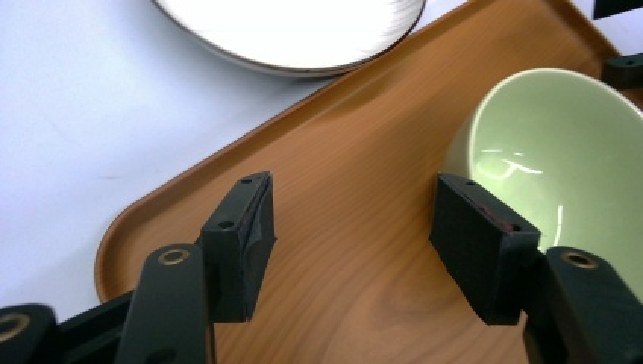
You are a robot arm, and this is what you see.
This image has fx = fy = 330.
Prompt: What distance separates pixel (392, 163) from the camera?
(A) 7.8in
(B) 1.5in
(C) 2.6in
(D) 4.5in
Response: A

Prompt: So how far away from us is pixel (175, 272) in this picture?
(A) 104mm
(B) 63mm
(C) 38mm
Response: B

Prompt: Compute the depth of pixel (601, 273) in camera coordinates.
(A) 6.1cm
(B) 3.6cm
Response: A

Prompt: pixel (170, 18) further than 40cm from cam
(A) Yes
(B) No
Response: B

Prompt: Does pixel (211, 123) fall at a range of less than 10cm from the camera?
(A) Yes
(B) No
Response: B

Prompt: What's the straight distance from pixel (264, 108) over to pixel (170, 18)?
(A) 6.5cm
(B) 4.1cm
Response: A

